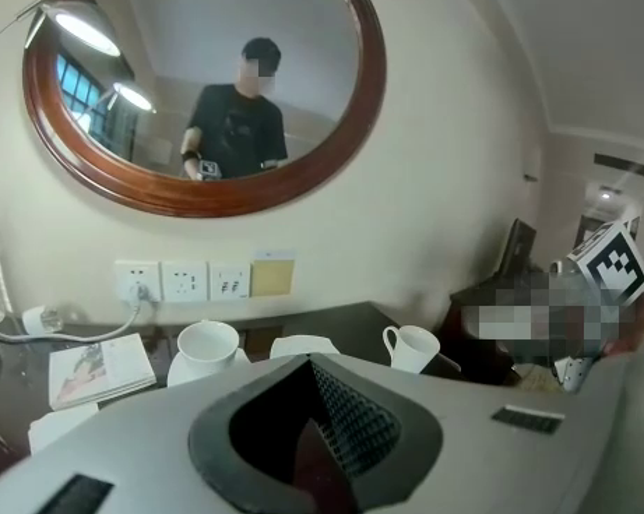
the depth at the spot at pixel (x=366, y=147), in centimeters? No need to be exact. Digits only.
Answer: 51
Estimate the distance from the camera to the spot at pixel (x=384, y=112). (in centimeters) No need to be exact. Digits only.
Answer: 50
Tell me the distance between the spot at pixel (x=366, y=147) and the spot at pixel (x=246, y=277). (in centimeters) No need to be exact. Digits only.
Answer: 44
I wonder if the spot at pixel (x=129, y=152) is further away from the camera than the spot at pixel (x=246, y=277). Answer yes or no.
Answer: no
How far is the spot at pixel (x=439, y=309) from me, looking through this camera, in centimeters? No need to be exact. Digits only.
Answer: 108
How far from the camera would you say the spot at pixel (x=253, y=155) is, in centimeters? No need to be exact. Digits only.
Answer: 37
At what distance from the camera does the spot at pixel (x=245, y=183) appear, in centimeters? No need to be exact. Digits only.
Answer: 37
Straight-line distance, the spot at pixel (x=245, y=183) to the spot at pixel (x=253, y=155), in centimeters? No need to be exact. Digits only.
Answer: 6
